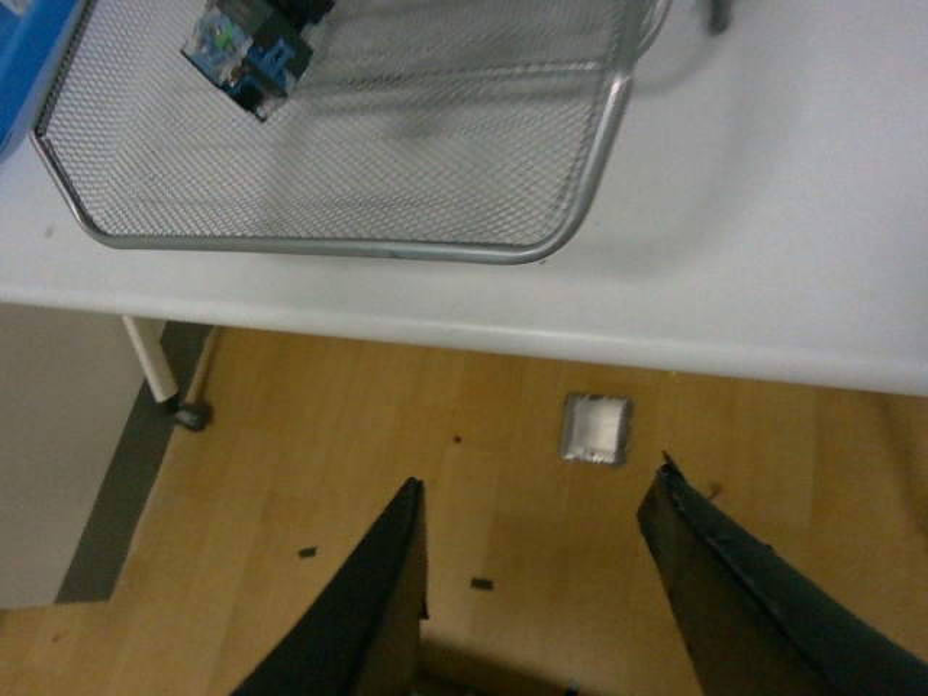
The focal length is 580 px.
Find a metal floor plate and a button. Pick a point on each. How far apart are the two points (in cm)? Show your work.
Metal floor plate: at (598, 431), depth ≈ 94.7 cm
Button: at (250, 42), depth ≈ 23.1 cm
Difference across the image ≈ 39.5 cm
Depth difference = 94.7 - 23.1 = 71.6 cm
Straight-line distance = sqrt(difference across the image^2 + depth difference^2) = sqrt(39.5^2 + 71.6^2) = 81.8 cm
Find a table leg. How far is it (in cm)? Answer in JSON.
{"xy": [152, 363], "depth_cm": 116.9}
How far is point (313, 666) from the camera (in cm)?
6.1
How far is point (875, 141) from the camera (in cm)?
24.1
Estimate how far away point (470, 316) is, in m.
0.28
